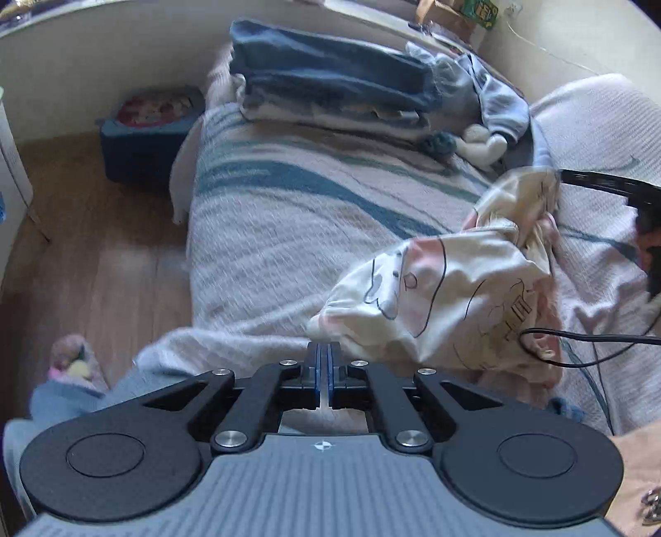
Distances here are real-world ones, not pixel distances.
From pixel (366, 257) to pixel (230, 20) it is 0.707 metres.
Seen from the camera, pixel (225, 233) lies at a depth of 0.294 metres.
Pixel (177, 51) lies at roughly 0.579 metres from the camera.
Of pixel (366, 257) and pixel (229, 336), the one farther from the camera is pixel (366, 257).
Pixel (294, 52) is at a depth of 0.357 metres.
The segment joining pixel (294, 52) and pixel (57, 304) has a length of 0.696 metres.
